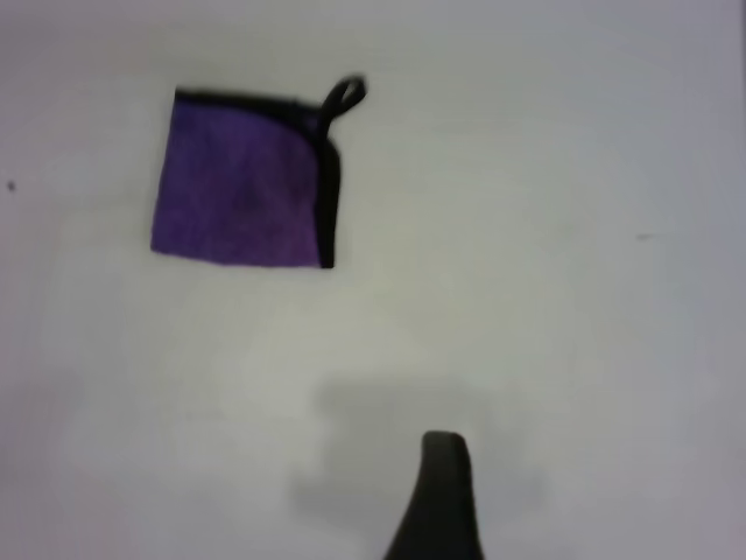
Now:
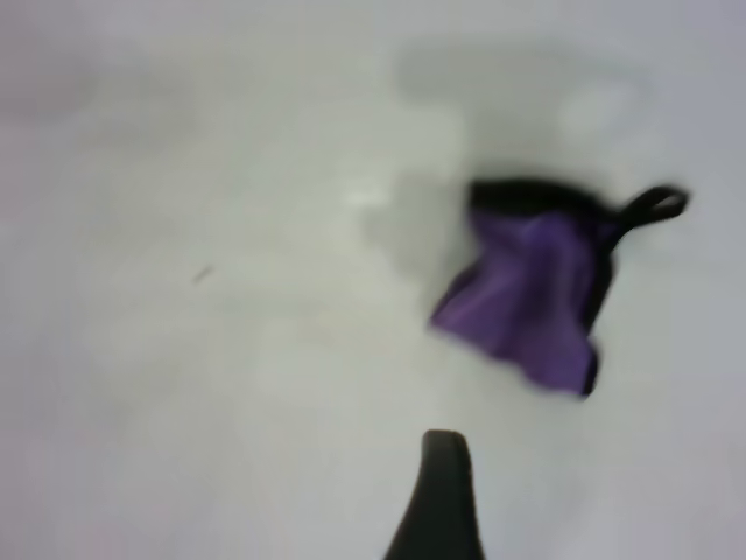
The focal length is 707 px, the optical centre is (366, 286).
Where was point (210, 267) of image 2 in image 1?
[17, 181]
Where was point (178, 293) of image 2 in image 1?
out of view
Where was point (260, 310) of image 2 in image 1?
[67, 215]
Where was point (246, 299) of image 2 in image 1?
[53, 206]
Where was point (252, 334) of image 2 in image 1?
[61, 238]
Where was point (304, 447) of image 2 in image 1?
[123, 343]
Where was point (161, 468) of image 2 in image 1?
out of view
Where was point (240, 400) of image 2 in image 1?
[54, 304]
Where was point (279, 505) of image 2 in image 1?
[102, 409]
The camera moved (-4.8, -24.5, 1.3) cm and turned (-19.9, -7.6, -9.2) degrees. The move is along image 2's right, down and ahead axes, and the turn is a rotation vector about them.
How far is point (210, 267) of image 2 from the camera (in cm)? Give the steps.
In image 1: (17, 181)
Lens distortion: small
With the camera's turn undone = (17, 181) rotated by (19.9, 7.6, 9.2) degrees = (133, -135)
Parallax in y = -135 - 267 = -402 px
Pixels from centre = -135 - 286 = -421 px
Depth = (focal length · move down - pixels from centre · move ahead) / parallax = (707 · (-24.5) - (-421) · 1.3) / (-402) = (-17321.5 - (-547.3)) / (-402) = -16774.2 / (-402) = 41.7 cm
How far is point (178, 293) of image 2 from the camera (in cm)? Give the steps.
In image 1: out of view, so can't triangulate
Depth ≈ 42.3 cm
